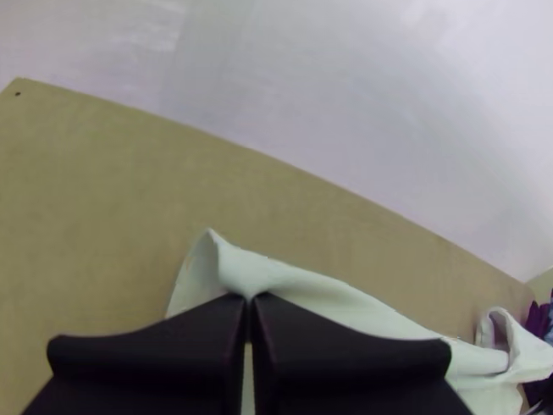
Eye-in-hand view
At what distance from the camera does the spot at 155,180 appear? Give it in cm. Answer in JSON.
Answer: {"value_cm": 21.7}
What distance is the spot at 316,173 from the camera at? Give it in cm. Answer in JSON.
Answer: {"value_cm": 47.6}
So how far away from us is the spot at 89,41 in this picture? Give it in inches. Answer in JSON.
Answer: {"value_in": 11.5}
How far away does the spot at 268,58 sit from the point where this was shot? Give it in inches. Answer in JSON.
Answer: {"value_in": 13.1}
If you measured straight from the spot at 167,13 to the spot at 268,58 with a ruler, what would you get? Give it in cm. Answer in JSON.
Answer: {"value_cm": 14.1}
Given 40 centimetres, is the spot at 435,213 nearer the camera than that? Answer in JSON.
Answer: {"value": false}
